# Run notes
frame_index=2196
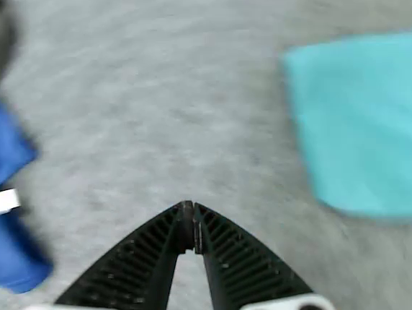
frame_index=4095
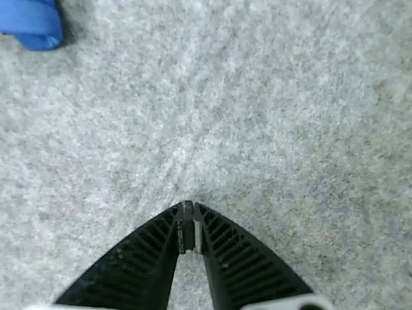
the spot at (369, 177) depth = 12 cm.
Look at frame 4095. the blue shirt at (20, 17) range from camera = 10 cm.
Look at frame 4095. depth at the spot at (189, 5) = 12 cm.
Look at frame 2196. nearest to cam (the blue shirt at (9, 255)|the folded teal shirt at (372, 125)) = The blue shirt.
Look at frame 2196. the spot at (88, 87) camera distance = 27 cm.
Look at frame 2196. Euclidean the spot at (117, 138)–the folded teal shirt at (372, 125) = 21 cm.
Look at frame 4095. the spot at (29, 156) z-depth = 13 cm.
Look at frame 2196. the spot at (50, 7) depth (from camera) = 27 cm.
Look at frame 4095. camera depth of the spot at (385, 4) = 11 cm.
